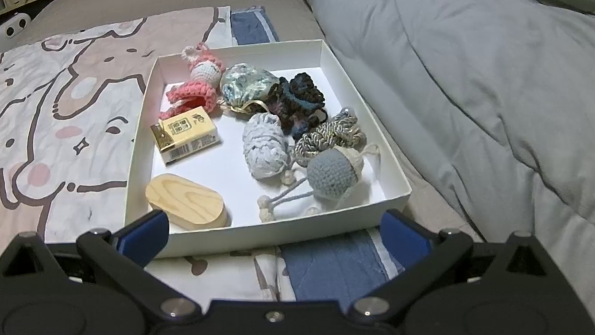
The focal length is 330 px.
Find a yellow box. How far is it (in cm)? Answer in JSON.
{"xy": [180, 136], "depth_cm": 37.8}
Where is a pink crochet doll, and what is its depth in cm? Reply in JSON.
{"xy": [207, 68], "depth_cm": 45.2}
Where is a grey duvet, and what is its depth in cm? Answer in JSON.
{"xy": [488, 58], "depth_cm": 30.9}
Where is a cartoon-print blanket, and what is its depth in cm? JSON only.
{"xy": [40, 130], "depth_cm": 43.9}
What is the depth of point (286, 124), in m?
0.407
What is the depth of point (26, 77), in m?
0.566
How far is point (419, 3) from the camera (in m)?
0.446
